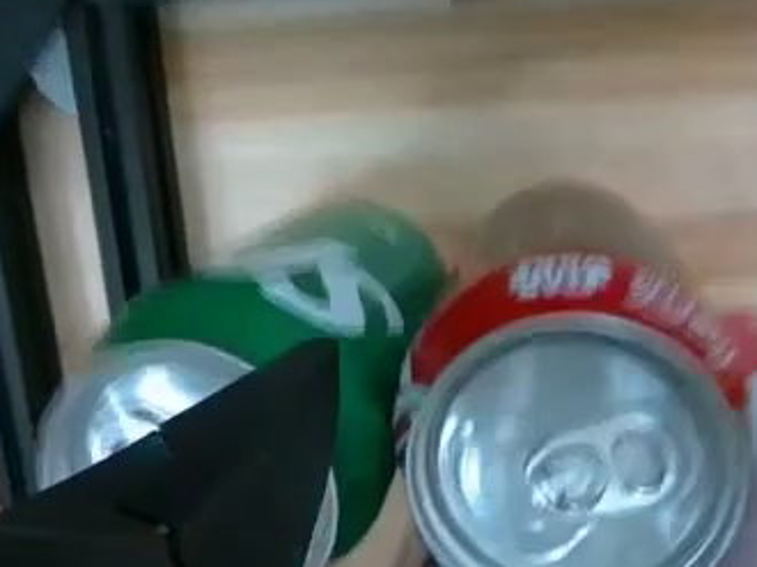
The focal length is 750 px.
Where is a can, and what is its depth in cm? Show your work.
Position in the image: (574, 444)
Edge pixels: (408, 491), (722, 396)
Size in pixels = sqrt((722 - 408)**2 + (491 - 396)**2) = 328 px
True size ~ 5.1 cm
Distance = focal length * true size / size in pixels = 750 * 5.1 / 328 = 11.7 cm
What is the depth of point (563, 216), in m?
0.223
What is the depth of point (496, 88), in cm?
22.0
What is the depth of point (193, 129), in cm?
23.7
